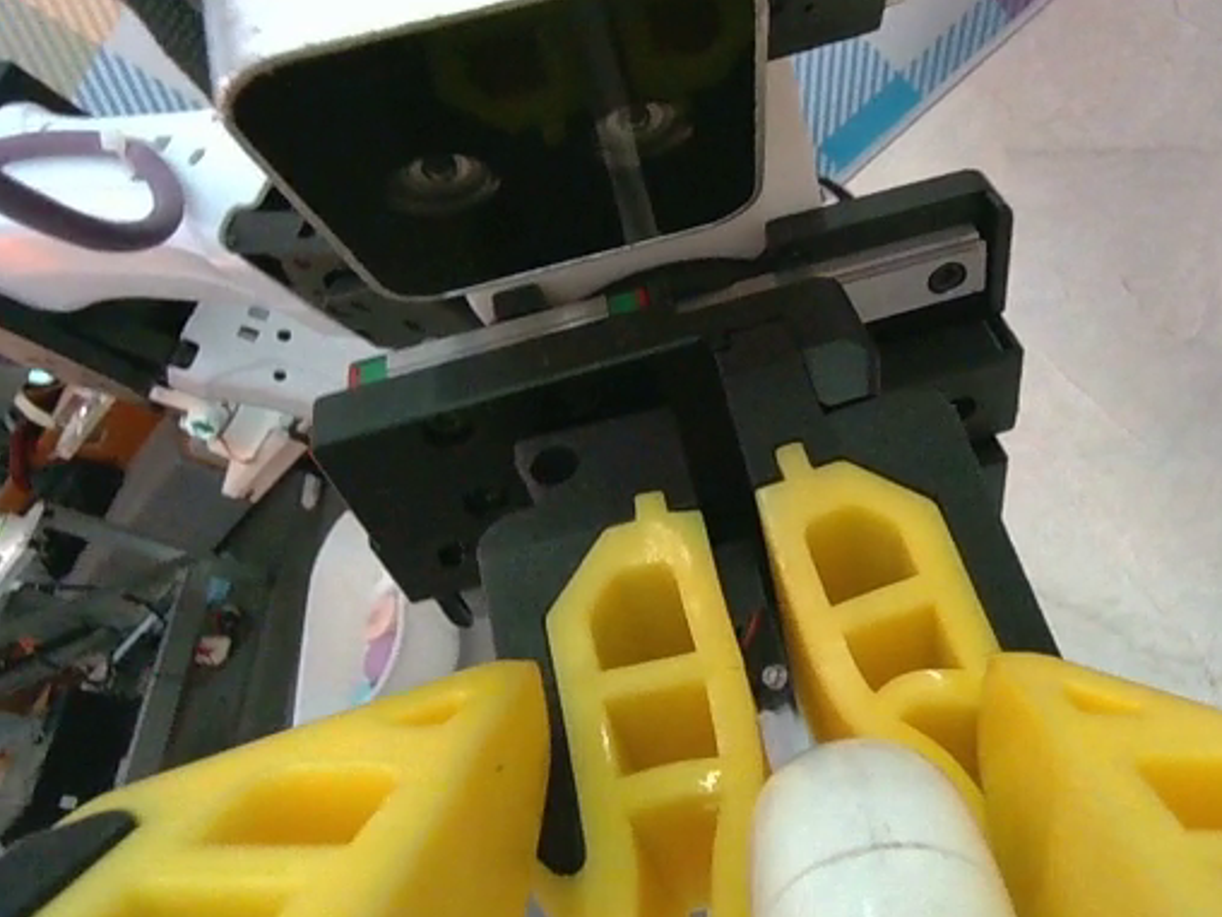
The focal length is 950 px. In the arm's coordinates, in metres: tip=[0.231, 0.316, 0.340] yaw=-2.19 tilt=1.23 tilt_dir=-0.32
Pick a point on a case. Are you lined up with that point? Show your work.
Case: at (864, 841)
Going straight down, the gripper lands at: (774, 714)
Offset right in the image: about 0.015 m
Offset up in the image: about -0.015 m
Image right, in the arm's axes = (cos(yaw), sin(yaw)) = (cos(-2.19), sin(-2.19)) = (-0.580, -0.814)
Image up, in the arm's axes = (-sin(yaw), cos(yaw)) = (0.814, -0.580)
Move = offset right * image right + offset up * image up = 0.015 * (-0.580, -0.814) + (-0.015) * (0.814, -0.580) = (-0.021, -0.004) m
Target = tip + move = (0.231, 0.316) + (-0.021, -0.004) = (0.210, 0.312) m
Distance to move = sqrt((-0.021)^2 + (-0.004)^2) = 0.021 m
Lined up (within 0.02 m)? 0.021 >= 0.02, so no
